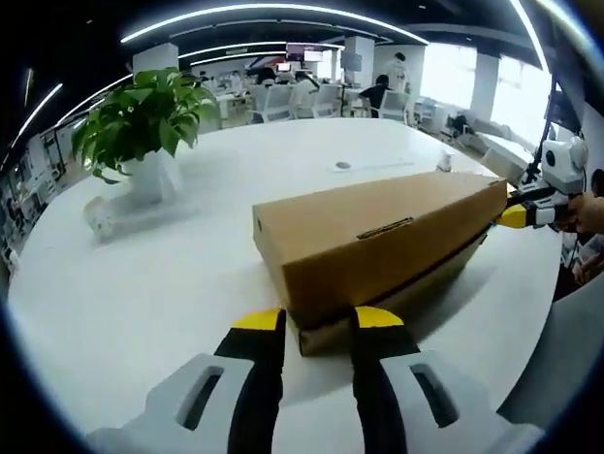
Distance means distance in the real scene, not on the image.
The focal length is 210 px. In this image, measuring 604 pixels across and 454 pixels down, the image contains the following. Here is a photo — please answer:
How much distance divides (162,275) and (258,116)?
99.63 inches

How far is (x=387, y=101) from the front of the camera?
2.419 meters

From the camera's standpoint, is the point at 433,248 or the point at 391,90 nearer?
the point at 433,248

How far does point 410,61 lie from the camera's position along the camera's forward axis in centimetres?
371.4

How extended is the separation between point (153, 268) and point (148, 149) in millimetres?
238

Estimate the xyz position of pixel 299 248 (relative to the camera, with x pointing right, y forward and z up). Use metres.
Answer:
(-0.001, 0.102, -0.011)

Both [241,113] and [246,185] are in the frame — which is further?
[241,113]

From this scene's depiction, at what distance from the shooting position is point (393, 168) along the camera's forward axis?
510 millimetres

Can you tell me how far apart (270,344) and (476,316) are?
0.953ft

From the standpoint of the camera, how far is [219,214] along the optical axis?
0.365m

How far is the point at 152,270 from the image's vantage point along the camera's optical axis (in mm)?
263

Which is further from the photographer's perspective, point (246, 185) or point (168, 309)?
point (246, 185)

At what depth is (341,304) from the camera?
0.108 metres

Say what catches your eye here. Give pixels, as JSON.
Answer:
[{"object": "white table", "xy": [139, 285]}, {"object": "potted plant", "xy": [139, 120]}]

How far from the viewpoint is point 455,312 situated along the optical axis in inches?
7.92

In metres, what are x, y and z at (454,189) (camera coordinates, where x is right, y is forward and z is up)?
(0.143, 0.153, 0.034)

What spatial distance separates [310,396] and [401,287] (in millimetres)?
142

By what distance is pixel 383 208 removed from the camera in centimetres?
13.2
